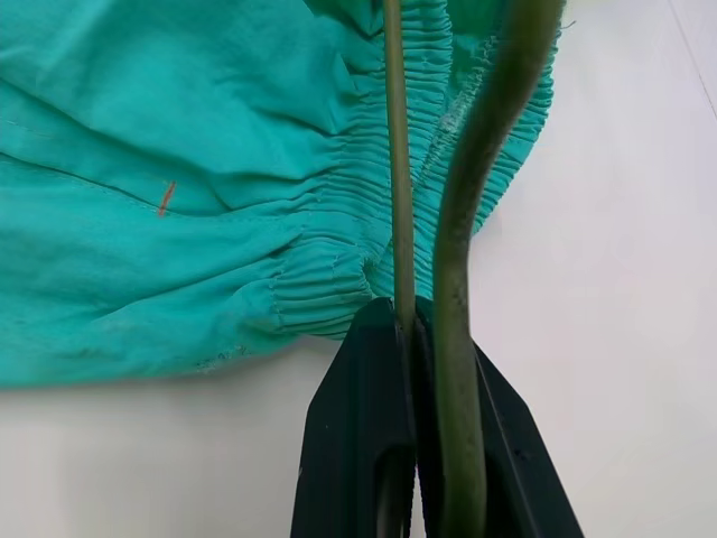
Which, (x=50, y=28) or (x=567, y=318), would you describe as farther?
(x=567, y=318)

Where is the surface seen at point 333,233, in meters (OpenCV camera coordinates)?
(-0.005, -0.009, 0.110)

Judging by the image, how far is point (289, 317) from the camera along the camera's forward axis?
10.3cm

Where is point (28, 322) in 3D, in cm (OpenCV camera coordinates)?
(-7.5, 1.2, 10.1)

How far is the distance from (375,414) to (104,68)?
98 mm

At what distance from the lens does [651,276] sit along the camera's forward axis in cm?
19.4

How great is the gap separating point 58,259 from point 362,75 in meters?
0.094

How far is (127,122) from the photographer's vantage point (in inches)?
4.13

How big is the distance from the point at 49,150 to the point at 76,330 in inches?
1.73

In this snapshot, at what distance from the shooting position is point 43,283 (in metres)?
0.102

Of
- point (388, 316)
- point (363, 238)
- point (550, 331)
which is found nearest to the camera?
point (388, 316)

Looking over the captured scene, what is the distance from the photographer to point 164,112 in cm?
10.7

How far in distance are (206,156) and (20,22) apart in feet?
0.154

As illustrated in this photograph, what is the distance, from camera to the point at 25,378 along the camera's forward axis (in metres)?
0.100

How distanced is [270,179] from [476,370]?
0.237ft

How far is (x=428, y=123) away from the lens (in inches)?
4.92

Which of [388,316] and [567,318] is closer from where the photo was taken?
[388,316]

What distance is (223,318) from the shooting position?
0.103 metres

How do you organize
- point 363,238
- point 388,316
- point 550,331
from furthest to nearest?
point 550,331, point 363,238, point 388,316

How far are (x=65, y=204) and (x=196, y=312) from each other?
41 mm

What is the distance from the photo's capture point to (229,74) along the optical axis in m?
0.112

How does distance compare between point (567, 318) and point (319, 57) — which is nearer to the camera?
point (319, 57)

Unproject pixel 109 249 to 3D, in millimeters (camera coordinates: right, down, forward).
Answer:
(-58, -5, 104)
